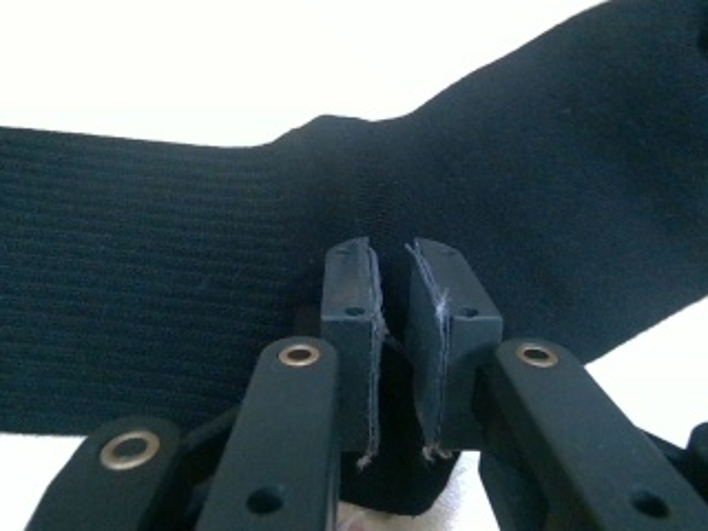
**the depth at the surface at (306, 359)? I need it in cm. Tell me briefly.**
The camera is 6.9 cm from the surface at (306, 359).

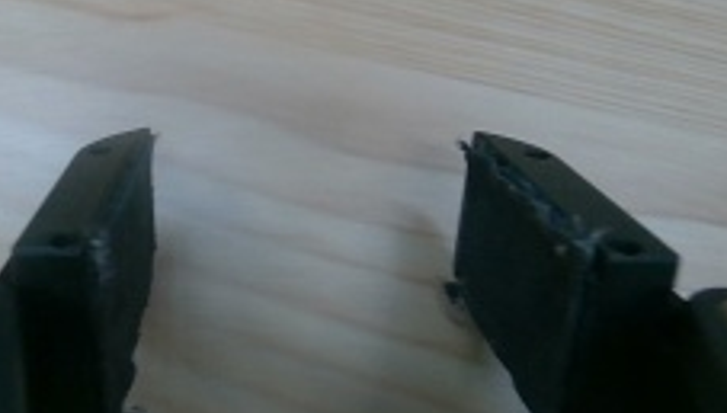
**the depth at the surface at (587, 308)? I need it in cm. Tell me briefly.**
The camera is 7.4 cm from the surface at (587, 308).

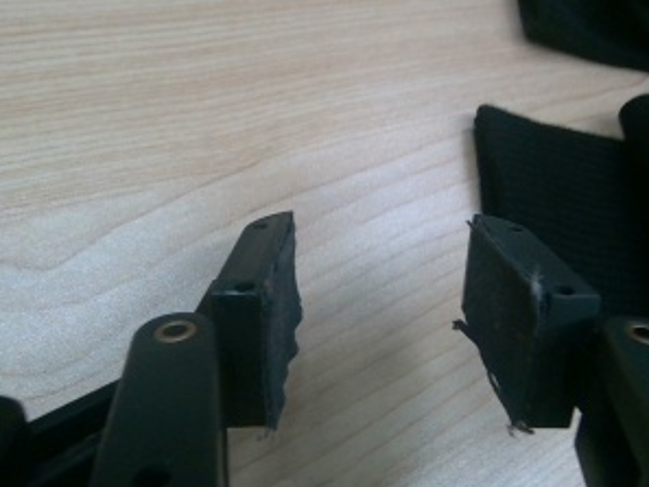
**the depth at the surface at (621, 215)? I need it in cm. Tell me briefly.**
The camera is 15.1 cm from the surface at (621, 215).

